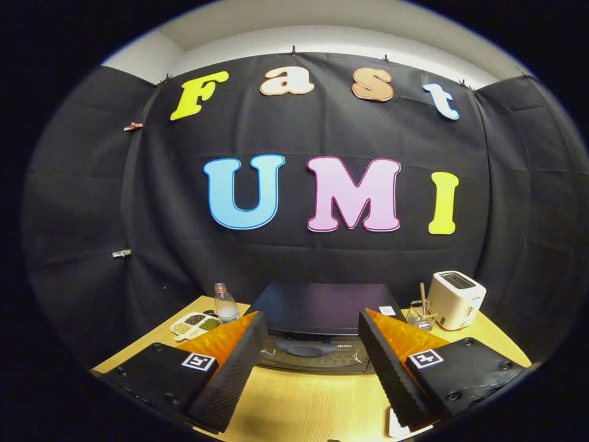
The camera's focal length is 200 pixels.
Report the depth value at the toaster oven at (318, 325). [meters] approximately 0.327 meters
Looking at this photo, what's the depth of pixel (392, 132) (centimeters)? approximately 71.5 centimeters
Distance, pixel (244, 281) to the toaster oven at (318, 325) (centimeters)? approximately 55.0 centimeters
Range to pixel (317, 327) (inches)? approximately 12.6 inches
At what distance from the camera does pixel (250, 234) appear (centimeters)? approximately 79.0 centimeters
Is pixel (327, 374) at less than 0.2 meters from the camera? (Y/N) N
